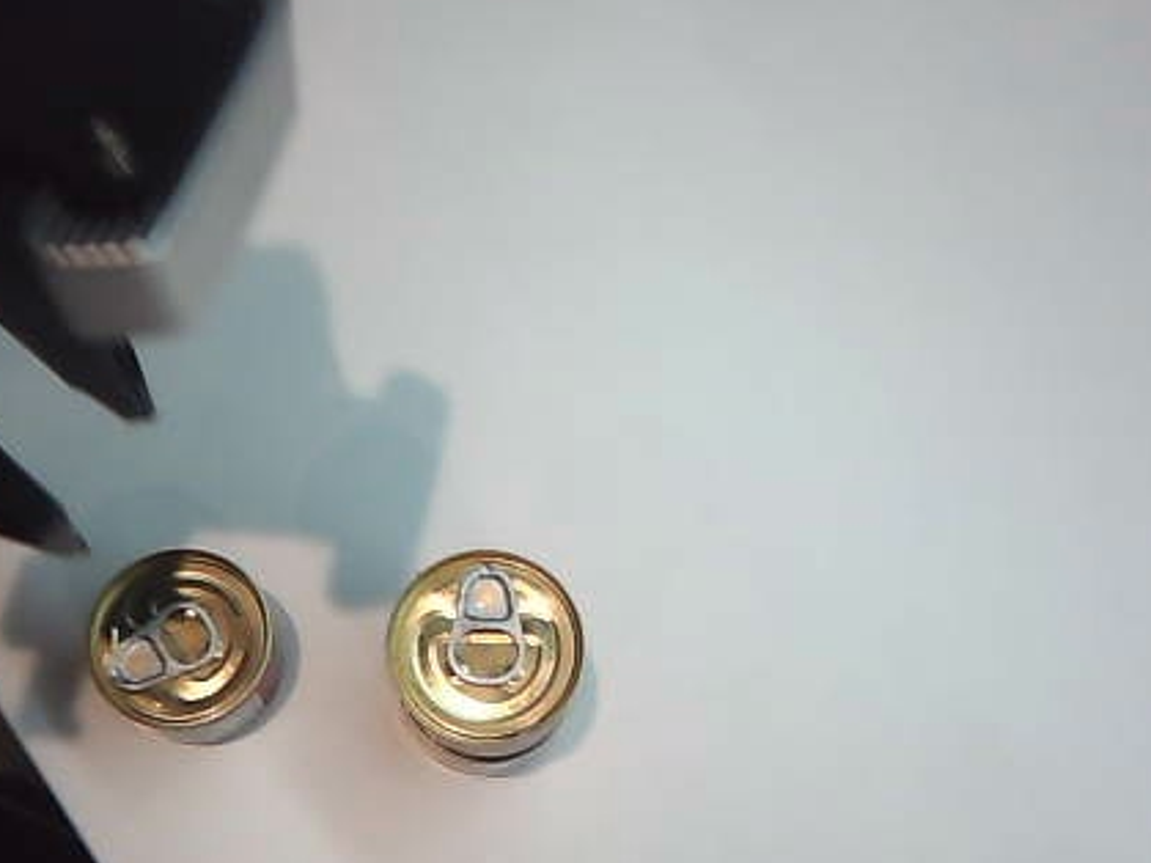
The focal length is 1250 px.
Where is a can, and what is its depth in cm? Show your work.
Position in the image: (482, 630)
Edges: (440, 746), (526, 559)
Size in the image = sqrt((526 - 440)**2 + (746 - 559)**2) = 206 px
Physical size ~ 5.6 cm
Depth = focal length * physical size / size in the image = 1250 * 5.6 / 206 = 34.0 cm
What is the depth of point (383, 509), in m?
0.42
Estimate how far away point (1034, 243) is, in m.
0.46
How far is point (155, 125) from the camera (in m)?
0.19
